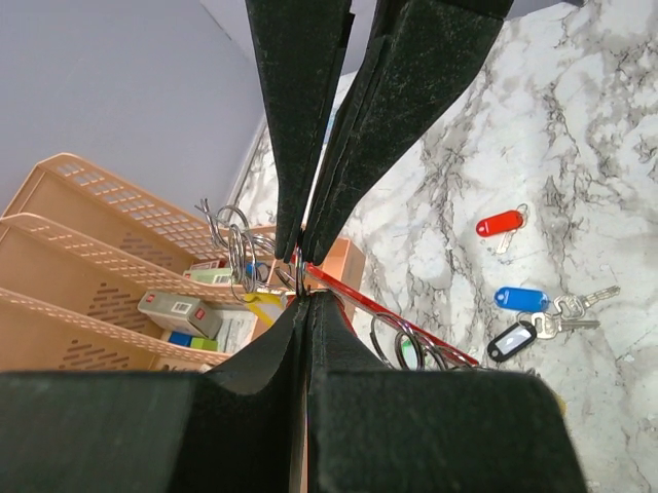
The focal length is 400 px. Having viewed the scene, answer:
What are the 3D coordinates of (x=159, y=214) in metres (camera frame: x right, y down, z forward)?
(-0.231, -0.051, 0.537)

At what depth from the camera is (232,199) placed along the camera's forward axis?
0.741 metres

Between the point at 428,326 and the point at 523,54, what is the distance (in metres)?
0.392

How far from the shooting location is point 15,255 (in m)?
0.463

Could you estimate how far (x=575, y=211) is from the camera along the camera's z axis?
0.399 meters

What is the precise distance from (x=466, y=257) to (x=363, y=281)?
0.125m

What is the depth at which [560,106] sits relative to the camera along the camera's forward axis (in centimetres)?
46.7

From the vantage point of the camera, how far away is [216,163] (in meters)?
0.736

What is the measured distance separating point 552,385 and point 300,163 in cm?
33.2

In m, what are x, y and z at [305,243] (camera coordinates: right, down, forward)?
(-0.008, -0.002, 0.125)

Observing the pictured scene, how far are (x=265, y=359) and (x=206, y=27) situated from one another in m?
0.808

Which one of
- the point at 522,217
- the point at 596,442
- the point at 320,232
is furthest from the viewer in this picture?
the point at 522,217

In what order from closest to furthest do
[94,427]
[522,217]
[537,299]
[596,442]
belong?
[94,427] → [596,442] → [537,299] → [522,217]

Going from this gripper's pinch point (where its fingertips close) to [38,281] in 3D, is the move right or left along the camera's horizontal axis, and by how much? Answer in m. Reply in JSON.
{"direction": "left", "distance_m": 0.349}

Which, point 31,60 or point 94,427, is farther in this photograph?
point 31,60

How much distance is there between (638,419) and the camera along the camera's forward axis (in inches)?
11.79

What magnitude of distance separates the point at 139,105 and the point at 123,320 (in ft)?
1.075

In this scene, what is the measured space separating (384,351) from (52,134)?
1.636ft

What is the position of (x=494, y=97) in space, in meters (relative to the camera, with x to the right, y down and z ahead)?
(0.212, -0.203, 0.525)

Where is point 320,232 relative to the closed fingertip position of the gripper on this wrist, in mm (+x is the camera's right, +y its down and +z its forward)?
(3, -24, -27)

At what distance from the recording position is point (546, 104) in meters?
0.478

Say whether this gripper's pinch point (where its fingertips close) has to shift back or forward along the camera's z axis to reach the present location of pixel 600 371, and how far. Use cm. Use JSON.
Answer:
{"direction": "forward", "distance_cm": 17.7}

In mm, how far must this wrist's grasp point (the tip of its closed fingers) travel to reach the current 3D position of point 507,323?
295

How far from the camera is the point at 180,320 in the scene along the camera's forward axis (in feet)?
1.738

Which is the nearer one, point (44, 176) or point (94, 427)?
point (94, 427)

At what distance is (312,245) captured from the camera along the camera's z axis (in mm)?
126

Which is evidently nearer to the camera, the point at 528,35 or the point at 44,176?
the point at 44,176
